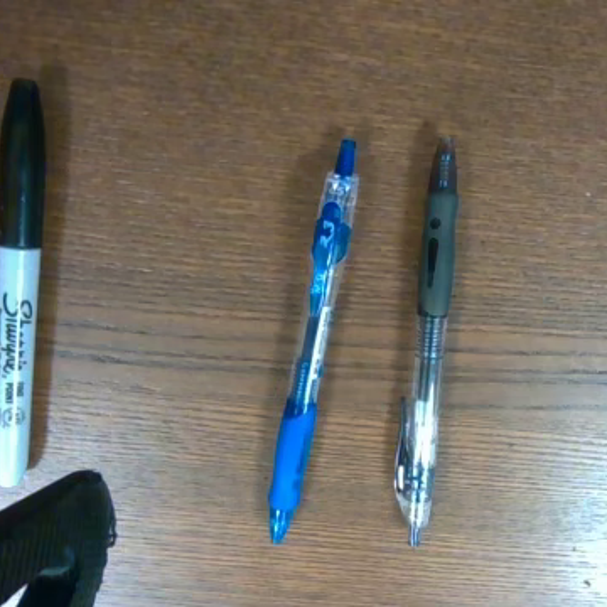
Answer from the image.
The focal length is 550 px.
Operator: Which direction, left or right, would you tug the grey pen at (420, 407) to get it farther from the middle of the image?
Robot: right
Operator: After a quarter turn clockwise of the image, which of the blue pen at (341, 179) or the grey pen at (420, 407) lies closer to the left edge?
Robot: the grey pen
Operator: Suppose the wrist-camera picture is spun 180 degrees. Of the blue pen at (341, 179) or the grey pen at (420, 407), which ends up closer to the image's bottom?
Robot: the blue pen
